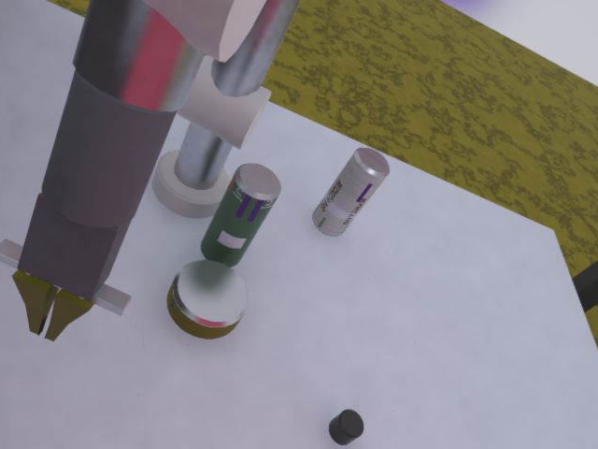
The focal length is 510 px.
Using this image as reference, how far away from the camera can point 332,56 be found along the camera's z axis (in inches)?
111.85

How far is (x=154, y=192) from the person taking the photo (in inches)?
25.01

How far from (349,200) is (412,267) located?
0.169 metres

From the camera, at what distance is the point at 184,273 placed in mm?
542

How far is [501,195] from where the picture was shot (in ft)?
8.682

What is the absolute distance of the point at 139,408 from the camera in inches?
18.44

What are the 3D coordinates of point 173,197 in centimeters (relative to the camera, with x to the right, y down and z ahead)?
(-15.3, -3.2, 61.6)

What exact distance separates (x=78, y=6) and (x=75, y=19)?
1554mm

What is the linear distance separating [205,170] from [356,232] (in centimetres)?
26.6

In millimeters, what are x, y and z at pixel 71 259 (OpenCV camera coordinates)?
(-134, 21, 297)

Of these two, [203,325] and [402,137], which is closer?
[203,325]

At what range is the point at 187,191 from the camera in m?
0.620

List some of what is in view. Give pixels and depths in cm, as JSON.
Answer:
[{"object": "cylinder", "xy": [346, 427], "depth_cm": 51.8}, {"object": "can", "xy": [240, 213], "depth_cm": 54.1}]

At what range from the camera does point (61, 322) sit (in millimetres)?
329

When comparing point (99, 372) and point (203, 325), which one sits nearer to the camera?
point (99, 372)

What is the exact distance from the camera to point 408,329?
2.236 feet

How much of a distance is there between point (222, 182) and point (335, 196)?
15.3 cm

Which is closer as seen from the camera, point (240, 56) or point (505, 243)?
point (240, 56)
